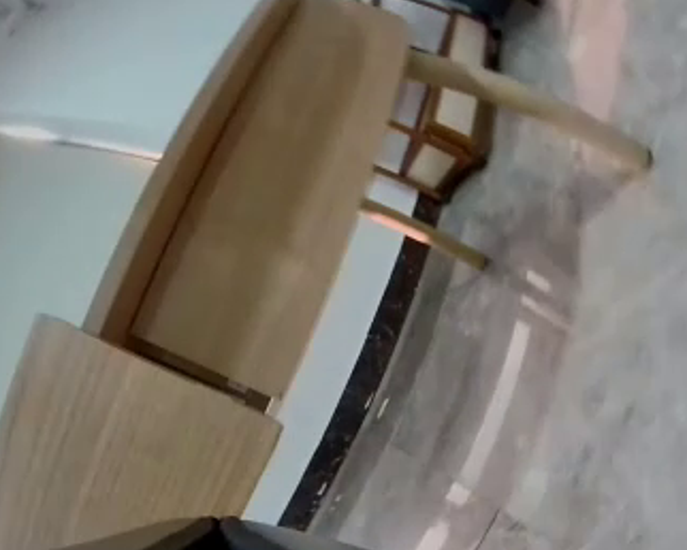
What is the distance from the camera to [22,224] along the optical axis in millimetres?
1246

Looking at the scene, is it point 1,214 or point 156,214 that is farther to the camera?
point 1,214

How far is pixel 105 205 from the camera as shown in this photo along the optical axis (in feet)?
4.517

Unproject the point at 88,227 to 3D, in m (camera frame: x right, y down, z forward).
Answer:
(-1.243, -0.320, 1.323)

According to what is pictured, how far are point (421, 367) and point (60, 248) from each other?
1722 mm

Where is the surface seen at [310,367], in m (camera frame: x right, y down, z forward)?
(-0.103, 0.316, 1.098)

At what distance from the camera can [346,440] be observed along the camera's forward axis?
1.036 metres

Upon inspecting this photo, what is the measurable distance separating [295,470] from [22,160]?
233.7 cm

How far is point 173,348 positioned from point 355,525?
2.619ft

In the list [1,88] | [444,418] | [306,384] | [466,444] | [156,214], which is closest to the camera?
[156,214]

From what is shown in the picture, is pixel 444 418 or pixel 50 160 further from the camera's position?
pixel 50 160

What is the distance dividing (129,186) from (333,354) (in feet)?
4.348

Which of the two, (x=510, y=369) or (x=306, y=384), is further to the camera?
(x=306, y=384)

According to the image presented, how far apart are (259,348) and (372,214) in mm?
551

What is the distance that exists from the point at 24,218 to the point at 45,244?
0.894ft

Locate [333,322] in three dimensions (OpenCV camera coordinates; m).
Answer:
(-0.030, 0.166, 1.164)

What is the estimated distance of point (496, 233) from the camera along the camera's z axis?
0.858m

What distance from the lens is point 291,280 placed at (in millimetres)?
231

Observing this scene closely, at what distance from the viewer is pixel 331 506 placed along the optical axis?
886 mm

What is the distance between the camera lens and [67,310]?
117.3 cm

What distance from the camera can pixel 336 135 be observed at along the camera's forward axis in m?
0.274

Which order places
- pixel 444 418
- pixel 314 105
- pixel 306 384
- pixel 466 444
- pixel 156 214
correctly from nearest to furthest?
1. pixel 156 214
2. pixel 314 105
3. pixel 466 444
4. pixel 444 418
5. pixel 306 384

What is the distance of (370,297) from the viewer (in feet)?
4.001
